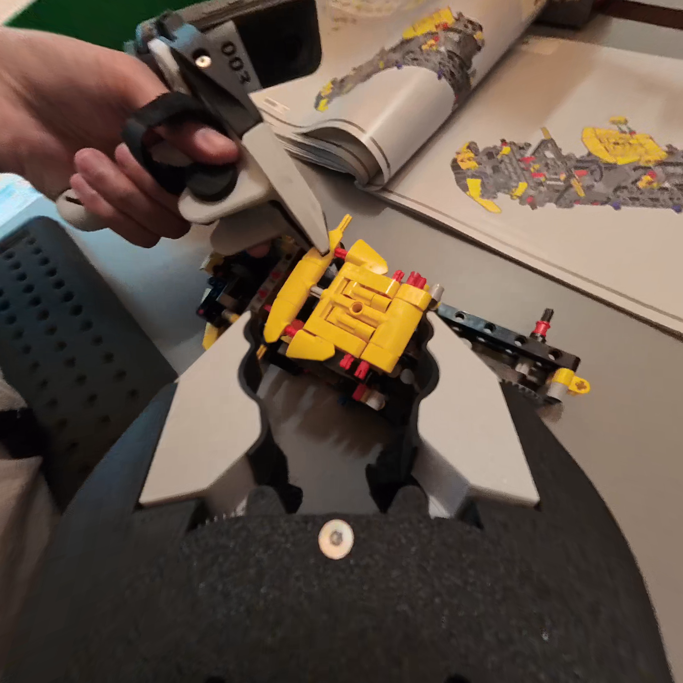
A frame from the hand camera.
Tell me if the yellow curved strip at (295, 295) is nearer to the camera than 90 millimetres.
nope

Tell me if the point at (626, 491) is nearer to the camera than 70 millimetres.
nope

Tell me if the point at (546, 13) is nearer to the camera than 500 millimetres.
yep

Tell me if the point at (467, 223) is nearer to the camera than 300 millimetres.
yep

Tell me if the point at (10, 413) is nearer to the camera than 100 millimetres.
nope

